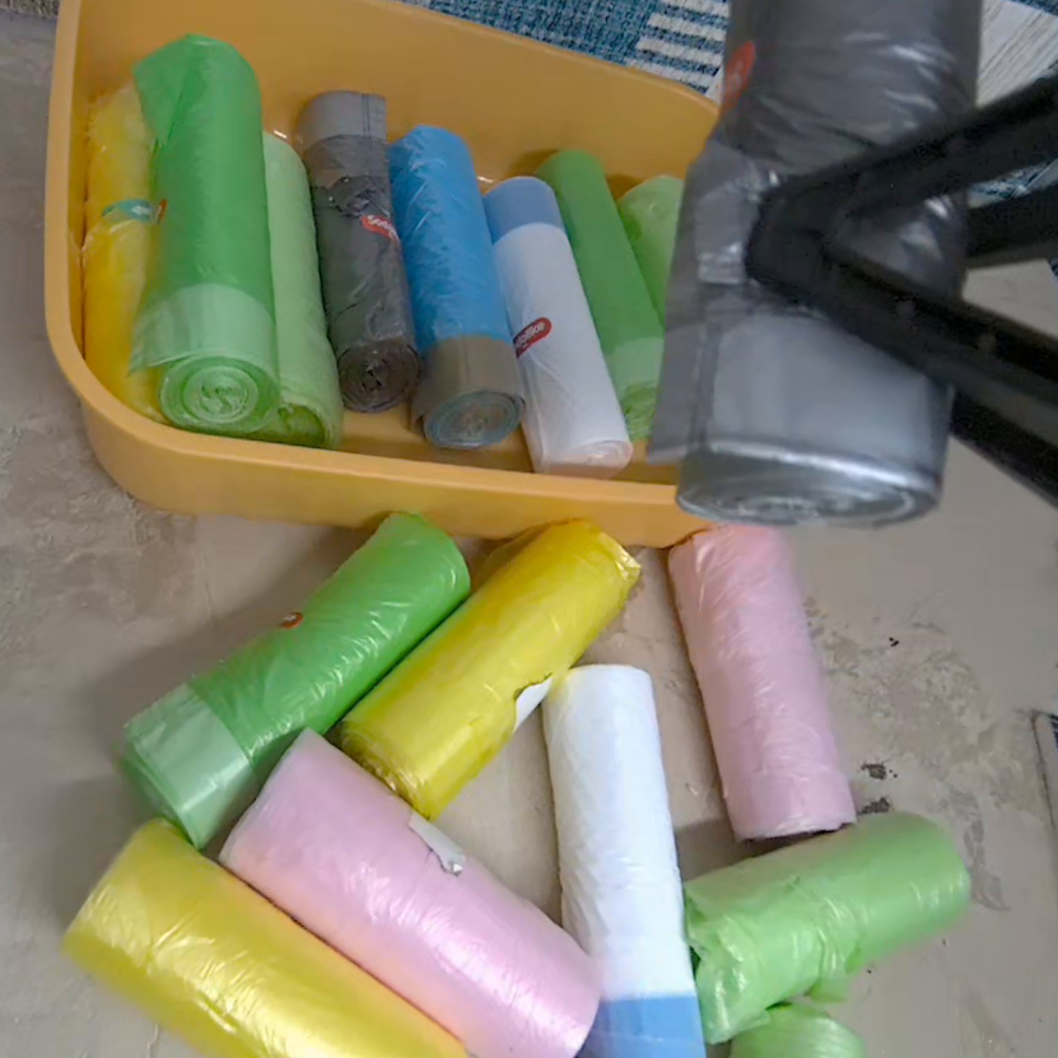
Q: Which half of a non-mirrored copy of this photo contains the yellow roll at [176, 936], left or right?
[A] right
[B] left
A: B
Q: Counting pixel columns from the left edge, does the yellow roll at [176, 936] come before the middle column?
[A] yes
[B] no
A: A
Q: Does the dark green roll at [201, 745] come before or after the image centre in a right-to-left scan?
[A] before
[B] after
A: B
